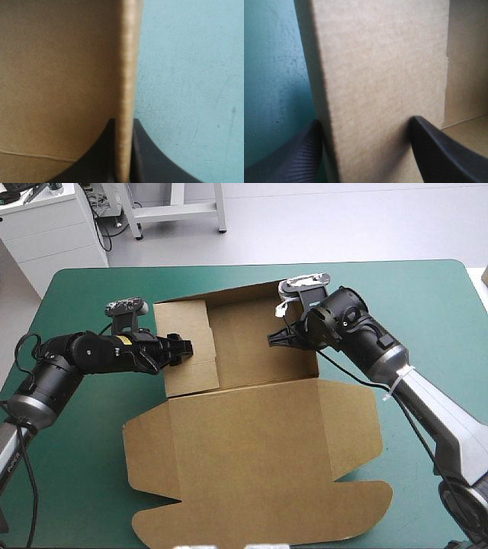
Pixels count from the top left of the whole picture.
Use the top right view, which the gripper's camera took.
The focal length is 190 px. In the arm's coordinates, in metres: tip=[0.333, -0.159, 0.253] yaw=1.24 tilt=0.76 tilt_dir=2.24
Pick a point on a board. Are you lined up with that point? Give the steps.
Board: at (377, 76)
Going straight down, the gripper lands at: (367, 131)
Gap right in the image ≈ -0.009 m (measured parallel to the ground, though from here the point appears right of the landing spot)
Gap up in the image ≈ 0.026 m
Image right, in the arm's axes = (cos(yaw), sin(yaw)) = (cos(1.24), sin(1.24)) = (0.325, 0.946)
Image up, in the arm's axes = (-sin(yaw), cos(yaw)) = (-0.946, 0.325)
Move = gap right × image right + gap up × image up = -0.009 × (0.325, 0.946) + 0.026 × (-0.946, 0.325) = (-0.028, 0.000) m
Target = tip + move = (0.333, -0.159) + (-0.028, 0.000) = (0.305, -0.159) m
Length of the move = √((-0.028)² + 0.000²) = 0.028 m
Lined up (within 0.02 m)? 0.028 ≥ 0.02, so no
